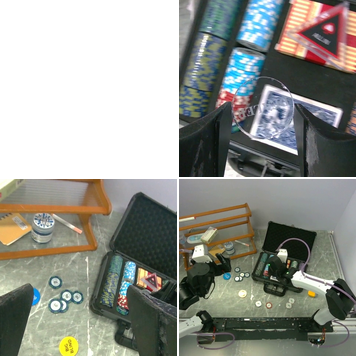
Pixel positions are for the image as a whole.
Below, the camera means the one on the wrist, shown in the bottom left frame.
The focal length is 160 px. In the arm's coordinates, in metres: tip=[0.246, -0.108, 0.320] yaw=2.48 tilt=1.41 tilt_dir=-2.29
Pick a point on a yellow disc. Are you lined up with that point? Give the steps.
Yellow disc: at (68, 345)
Where the gripper would land if it went straight down: (38, 331)
Error right in the picture: about 0.080 m
Error up in the picture: about -0.031 m
Picture right, in the arm's axes = (cos(yaw), sin(yaw)) = (cos(2.48), sin(2.48)) = (-0.789, 0.614)
Picture up, in the arm's axes = (-sin(yaw), cos(yaw)) = (-0.614, -0.789)
Move = error right * picture right + error up * picture up = 0.080 * (-0.789, 0.614) + (-0.031) * (-0.614, -0.789) = (-0.044, 0.074) m
Target = tip + move = (0.246, -0.108) + (-0.044, 0.074) = (0.202, -0.034) m
Distance to move = sqrt((-0.044)^2 + 0.074^2) = 0.086 m
Lined up (within 0.02 m)? 0.086 >= 0.02, so no
